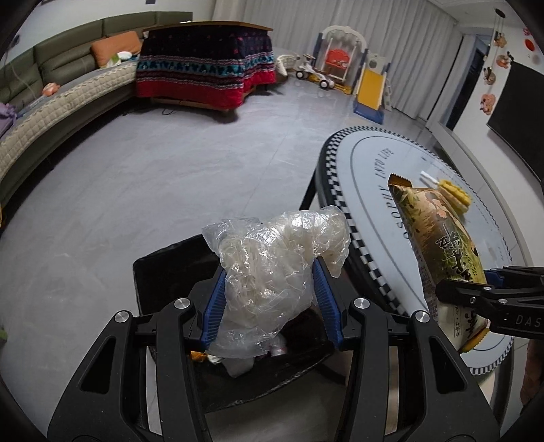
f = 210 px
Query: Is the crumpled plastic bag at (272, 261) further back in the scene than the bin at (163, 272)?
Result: No
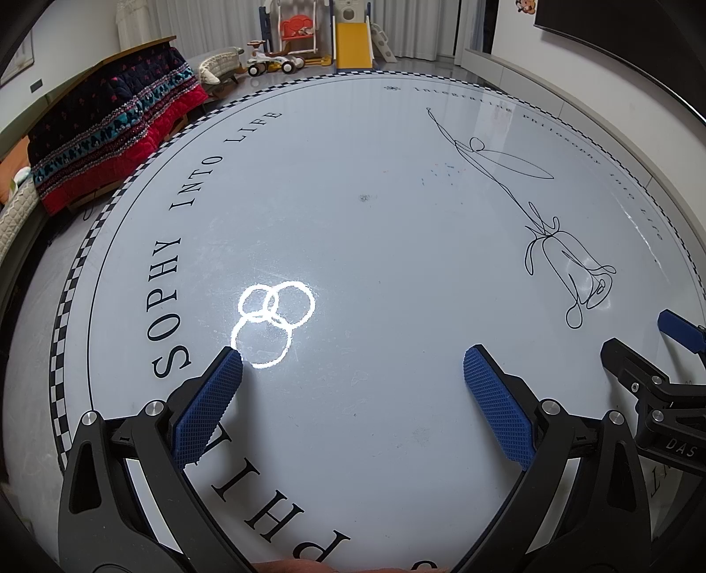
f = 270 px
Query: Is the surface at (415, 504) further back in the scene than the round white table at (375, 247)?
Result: No
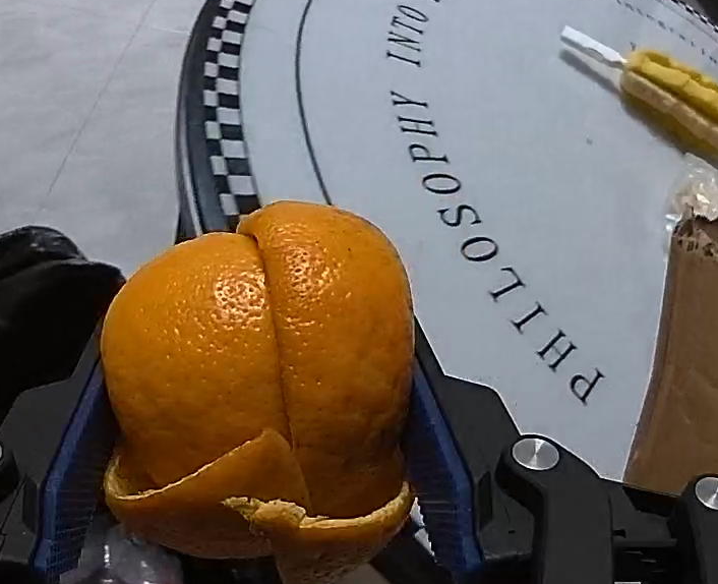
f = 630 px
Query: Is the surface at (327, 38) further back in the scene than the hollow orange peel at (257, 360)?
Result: Yes
